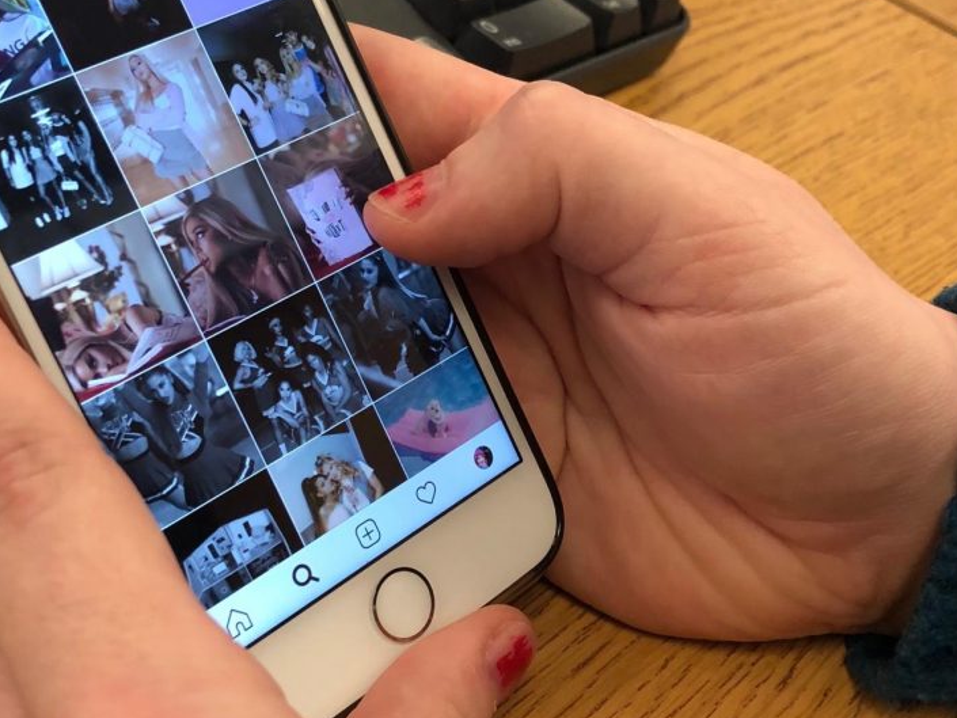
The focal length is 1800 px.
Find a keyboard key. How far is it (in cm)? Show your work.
Location: (530, 38)
Endpoints: (458, 48), (592, 29)
Apparent span = sqrt((592 - 458)**2 + (48 - 29)**2) = 135 px
True span ~ 2.9 cm
Depth = focal length * true span / apparent span = 1800 * 2.9 / 135 = 38.7 cm
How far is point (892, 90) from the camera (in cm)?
42.0
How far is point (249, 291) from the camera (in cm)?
30.6
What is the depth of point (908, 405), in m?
0.303
